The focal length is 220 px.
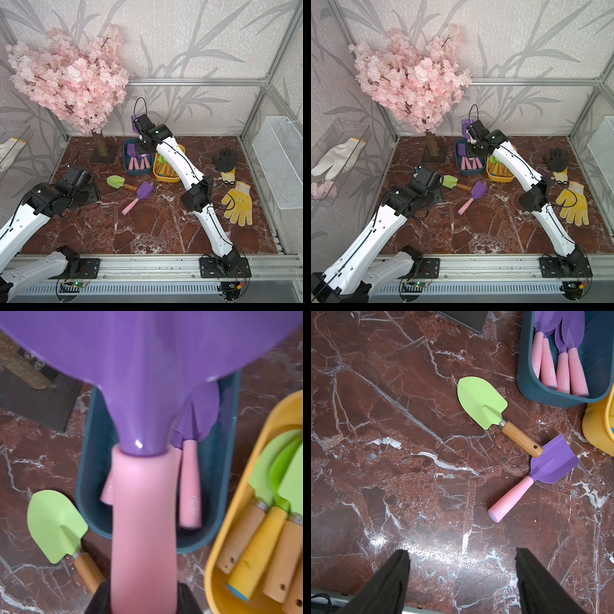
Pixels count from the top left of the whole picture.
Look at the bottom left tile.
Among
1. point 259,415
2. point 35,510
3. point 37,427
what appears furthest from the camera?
point 37,427

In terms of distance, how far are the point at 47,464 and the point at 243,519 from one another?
0.930 ft

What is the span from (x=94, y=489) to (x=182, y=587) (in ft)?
0.707

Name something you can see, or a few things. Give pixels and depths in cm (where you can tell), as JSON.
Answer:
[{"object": "held purple shovel", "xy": [140, 349]}, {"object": "blue box", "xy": [224, 470], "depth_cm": 23.4}]

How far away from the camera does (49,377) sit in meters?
0.333

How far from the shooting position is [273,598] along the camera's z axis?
0.793 ft

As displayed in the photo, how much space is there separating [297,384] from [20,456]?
16.09 inches

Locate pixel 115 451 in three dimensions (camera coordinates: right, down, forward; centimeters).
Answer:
(-1.1, -0.3, 6.6)

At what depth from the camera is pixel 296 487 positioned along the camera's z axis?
0.858 feet

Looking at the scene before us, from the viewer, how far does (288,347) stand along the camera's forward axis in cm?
30.5

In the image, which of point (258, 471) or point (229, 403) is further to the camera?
point (258, 471)

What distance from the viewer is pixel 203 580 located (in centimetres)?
28.7

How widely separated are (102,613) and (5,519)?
34.3 cm

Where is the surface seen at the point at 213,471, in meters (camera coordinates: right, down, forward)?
(0.075, 0.010, 0.277)

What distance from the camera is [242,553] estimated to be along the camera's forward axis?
0.255m

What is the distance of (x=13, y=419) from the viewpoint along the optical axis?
1.172 feet

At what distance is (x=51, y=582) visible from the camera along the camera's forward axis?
1.041 feet

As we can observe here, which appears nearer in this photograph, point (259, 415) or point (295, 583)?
point (295, 583)
